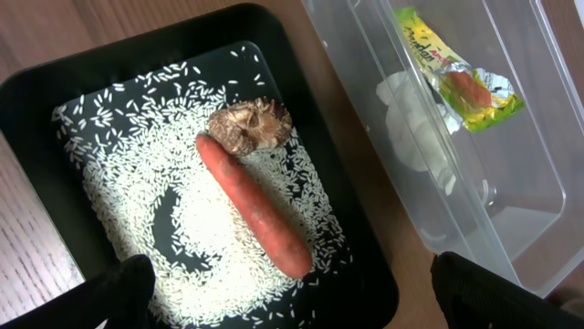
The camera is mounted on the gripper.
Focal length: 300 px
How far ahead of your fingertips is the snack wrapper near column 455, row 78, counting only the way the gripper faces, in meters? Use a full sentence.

In the pointing direction, the distance still to close between the jaws and the snack wrapper near column 455, row 78 is 0.178 metres.

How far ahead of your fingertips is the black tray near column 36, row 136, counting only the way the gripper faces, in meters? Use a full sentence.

In the pointing direction, the distance still to close between the jaws and the black tray near column 36, row 136 is 0.110 metres.

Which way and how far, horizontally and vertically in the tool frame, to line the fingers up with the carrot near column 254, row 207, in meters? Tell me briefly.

It's 0.029 metres to the left and 0.054 metres down.

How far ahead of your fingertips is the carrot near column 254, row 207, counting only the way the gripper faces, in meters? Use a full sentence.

In the pointing direction, the distance still to close between the jaws and the carrot near column 254, row 207 is 0.115 metres.

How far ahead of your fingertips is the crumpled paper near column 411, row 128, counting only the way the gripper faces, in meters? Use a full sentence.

In the pointing direction, the distance still to close between the jaws and the crumpled paper near column 411, row 128 is 0.131 metres.

